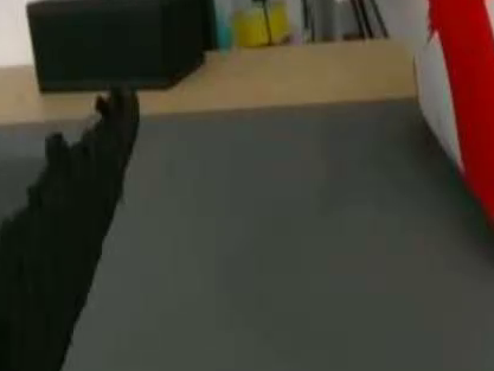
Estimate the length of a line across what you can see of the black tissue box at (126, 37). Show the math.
Actual size ≈ 22.5 cm
Opposite edges: (32, 45), (201, 32)
Size in pixels = sqrt((201 - 32)^2 + (45 - 32)^2) = 169 px
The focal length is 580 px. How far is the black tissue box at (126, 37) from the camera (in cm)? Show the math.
Distance = focal length * actual size / size in pixels = 580 * 22.5 / 169 = 77.2 cm
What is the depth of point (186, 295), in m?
0.378
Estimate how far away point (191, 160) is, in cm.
55.8
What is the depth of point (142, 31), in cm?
74.8
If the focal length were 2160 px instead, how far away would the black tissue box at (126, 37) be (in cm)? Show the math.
Distance = focal length * actual size / size in pixels = 2160 * 22.5 / 169 = 287.6 cm
